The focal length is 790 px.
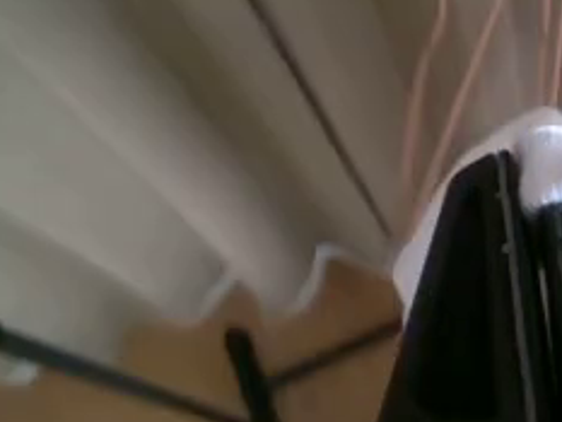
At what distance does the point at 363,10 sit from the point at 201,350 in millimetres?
782

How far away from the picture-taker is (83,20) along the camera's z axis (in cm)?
78.6

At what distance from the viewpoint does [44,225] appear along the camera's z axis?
3.433 feet

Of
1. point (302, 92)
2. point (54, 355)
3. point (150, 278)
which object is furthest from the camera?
point (150, 278)

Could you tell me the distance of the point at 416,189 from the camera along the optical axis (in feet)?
4.374

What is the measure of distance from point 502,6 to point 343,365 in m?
0.693

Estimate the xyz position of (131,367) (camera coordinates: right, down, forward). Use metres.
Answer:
(-0.259, 0.283, 1.517)

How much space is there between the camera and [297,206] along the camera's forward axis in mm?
1274

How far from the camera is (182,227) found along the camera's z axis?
123.6 cm

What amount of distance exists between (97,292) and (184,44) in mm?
561

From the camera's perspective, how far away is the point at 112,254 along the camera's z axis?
1.173m

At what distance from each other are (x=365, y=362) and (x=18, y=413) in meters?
0.646

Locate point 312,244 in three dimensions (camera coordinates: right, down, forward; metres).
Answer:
(0.059, 0.060, 1.419)

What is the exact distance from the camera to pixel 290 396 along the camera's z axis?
1407 millimetres

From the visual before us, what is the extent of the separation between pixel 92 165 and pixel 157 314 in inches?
19.44

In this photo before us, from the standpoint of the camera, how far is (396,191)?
1.273m

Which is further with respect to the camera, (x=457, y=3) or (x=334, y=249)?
(x=334, y=249)

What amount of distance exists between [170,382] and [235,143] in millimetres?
577

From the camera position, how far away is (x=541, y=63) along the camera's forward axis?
3.849 feet

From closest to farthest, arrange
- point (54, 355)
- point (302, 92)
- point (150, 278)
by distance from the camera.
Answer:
point (54, 355) < point (302, 92) < point (150, 278)

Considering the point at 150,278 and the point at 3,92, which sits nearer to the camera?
the point at 3,92

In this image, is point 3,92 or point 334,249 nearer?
point 3,92

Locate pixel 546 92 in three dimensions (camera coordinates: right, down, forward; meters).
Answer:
(0.433, -0.196, 1.247)
